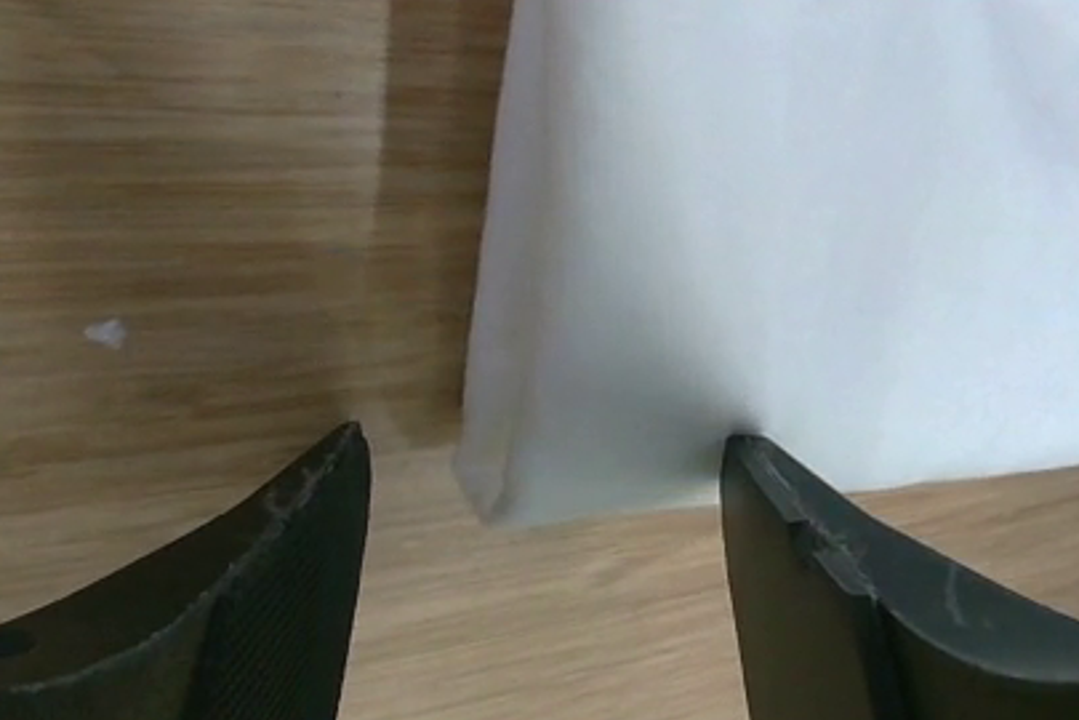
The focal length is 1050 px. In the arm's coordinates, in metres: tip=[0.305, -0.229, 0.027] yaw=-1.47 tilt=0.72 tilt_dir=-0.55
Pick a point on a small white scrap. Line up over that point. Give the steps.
Small white scrap: pixel (107, 334)
Where the gripper would land: (552, 456)
Offset right in the image ≈ -0.054 m
Offset up in the image ≈ 0.022 m
Image right, in the arm's axes = (cos(yaw), sin(yaw)) = (cos(-1.47), sin(-1.47)) = (0.101, -0.995)
Image up, in the arm's axes = (-sin(yaw), cos(yaw)) = (0.995, 0.101)
Move = offset right * image right + offset up * image up = -0.054 * (0.101, -0.995) + 0.022 * (0.995, 0.101) = (0.016, 0.056) m
Goal = tip + move = (0.305, -0.229) + (0.016, 0.056) = (0.321, -0.173) m
Length of the move = sqrt(0.016^2 + 0.056^2) = 0.058 m
Lined up already (within 0.02 m)? 0.058 >= 0.02, so no
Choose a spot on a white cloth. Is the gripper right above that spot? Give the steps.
White cloth: pixel (960, 124)
Where the gripper would land: (552, 456)
Offset right in the image ≈ 0.061 m
Offset up in the image ≈ 0.044 m
Image right, in the arm's axes = (cos(yaw), sin(yaw)) = (cos(-1.47), sin(-1.47)) = (0.101, -0.995)
Image up, in the arm's axes = (-sin(yaw), cos(yaw)) = (0.995, 0.101)
Move = offset right * image right + offset up * image up = 0.061 * (0.101, -0.995) + 0.044 * (0.995, 0.101) = (0.050, -0.056) m
Goal = tip + move = (0.305, -0.229) + (0.050, -0.056) = (0.355, -0.285) m
Length of the move = sqrt(0.050^2 + (-0.056)^2) = 0.075 m
Lined up (within 0.02 m)? 0.075 >= 0.02, so no
